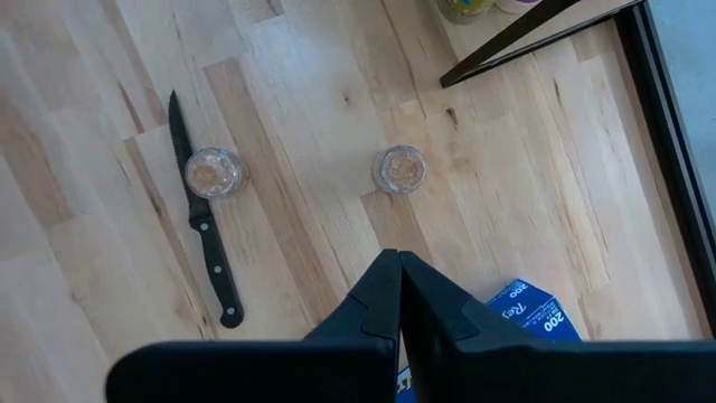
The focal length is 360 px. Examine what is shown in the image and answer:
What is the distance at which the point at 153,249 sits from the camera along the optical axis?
1.049ft

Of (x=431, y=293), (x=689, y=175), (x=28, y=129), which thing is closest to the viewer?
(x=431, y=293)

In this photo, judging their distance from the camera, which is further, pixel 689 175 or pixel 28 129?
pixel 689 175

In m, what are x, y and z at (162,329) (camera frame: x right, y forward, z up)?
(-0.182, 0.325, -0.115)

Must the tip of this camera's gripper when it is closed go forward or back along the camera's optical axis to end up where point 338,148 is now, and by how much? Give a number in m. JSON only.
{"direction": "forward", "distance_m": 0.230}

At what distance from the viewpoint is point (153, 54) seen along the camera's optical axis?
12.25 inches

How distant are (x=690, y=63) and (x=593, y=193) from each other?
16.2 centimetres

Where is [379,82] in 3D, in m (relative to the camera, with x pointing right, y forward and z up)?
(0.015, 0.341, 0.113)

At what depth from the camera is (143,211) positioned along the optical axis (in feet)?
1.04

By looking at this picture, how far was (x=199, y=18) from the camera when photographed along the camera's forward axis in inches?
12.40

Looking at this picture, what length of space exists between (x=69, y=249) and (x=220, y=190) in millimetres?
159

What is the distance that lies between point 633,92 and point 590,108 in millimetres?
55

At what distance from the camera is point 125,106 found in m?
0.31

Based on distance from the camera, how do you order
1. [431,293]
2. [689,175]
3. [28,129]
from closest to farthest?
1. [431,293]
2. [28,129]
3. [689,175]

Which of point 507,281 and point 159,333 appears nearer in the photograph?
point 159,333

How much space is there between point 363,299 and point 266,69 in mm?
302

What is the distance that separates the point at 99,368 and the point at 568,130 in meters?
0.50

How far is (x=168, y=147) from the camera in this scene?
31.7 cm

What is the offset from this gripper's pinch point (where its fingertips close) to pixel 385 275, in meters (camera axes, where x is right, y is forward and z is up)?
(-0.006, -0.024, 0.001)

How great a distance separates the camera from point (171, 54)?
1.028 feet

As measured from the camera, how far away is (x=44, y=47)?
0.30 meters

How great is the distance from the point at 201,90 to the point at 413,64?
0.20m

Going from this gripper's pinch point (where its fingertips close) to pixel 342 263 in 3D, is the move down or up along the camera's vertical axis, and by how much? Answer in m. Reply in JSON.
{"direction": "down", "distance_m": 0.040}

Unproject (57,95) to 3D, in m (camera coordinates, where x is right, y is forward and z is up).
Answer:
(-0.258, 0.302, 0.089)

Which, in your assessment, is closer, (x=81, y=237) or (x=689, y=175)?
(x=81, y=237)

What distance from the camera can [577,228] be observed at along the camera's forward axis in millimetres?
380

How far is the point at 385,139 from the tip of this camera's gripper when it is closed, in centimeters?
24.9
